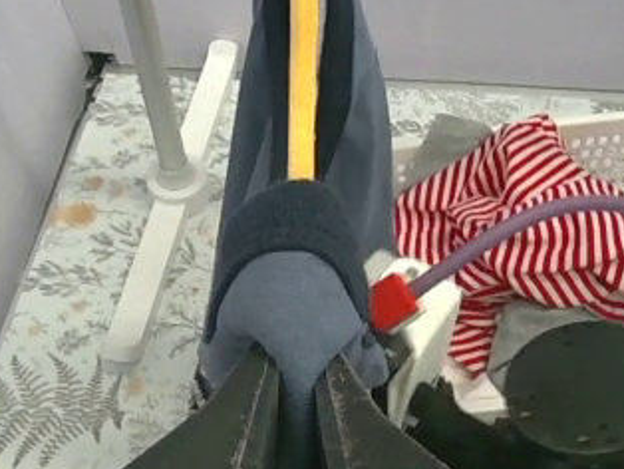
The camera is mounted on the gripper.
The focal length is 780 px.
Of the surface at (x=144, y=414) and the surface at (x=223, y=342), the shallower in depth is the surface at (x=223, y=342).
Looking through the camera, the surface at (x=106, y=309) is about 667 mm away.
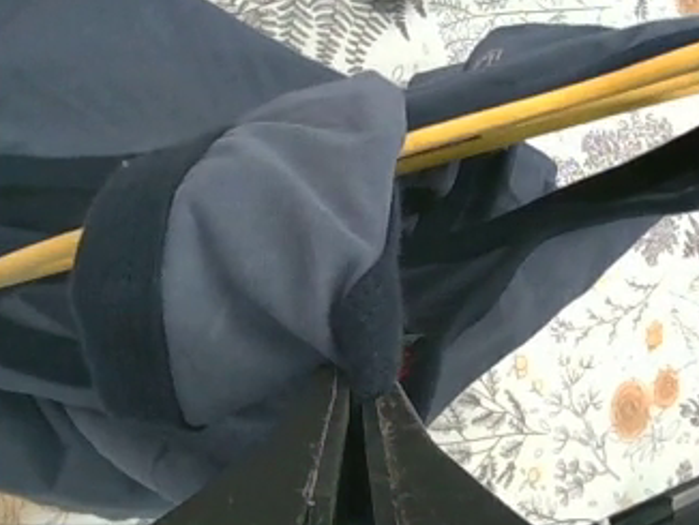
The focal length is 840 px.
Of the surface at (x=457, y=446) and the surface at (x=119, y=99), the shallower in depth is the surface at (x=119, y=99).
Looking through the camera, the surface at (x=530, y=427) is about 507 mm away.
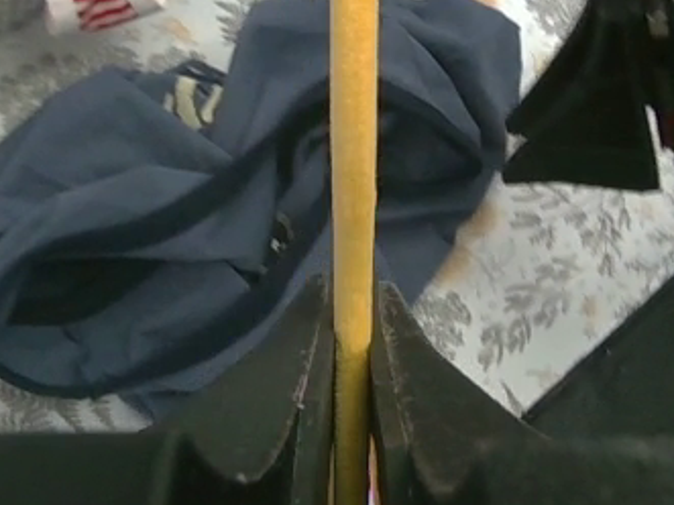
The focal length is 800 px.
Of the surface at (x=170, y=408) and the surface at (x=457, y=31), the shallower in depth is the surface at (x=170, y=408).
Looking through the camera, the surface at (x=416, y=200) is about 466 mm away.
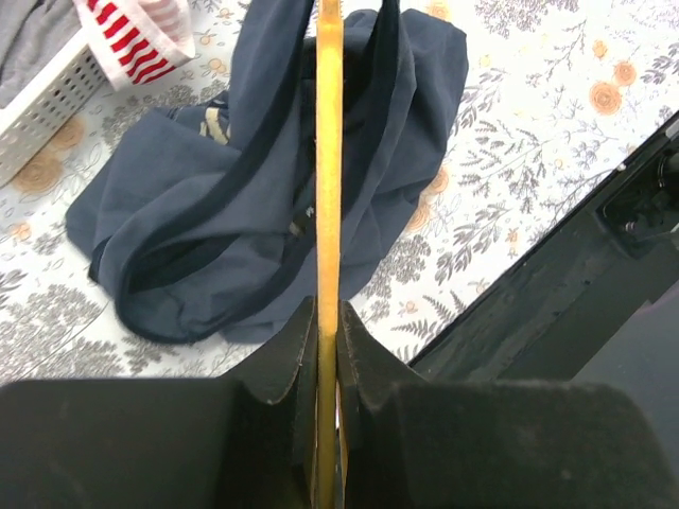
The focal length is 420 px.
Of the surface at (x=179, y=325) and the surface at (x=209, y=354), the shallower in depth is the surface at (x=179, y=325).
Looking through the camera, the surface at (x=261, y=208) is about 276 mm away.
